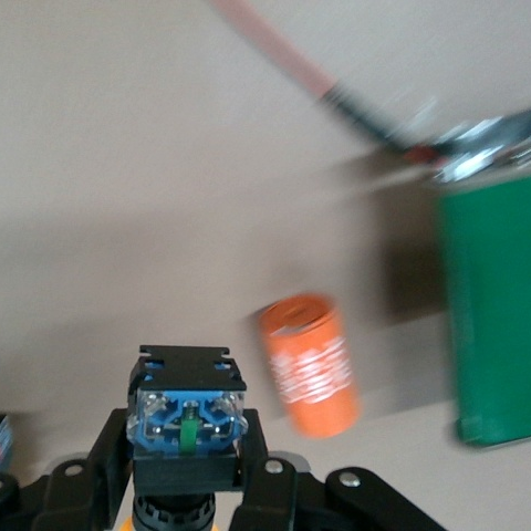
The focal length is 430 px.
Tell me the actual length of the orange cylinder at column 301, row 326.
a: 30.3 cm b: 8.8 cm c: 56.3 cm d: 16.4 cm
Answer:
b
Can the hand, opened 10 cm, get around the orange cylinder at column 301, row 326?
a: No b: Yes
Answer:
b
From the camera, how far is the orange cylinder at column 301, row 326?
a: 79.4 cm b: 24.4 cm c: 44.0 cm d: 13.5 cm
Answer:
b
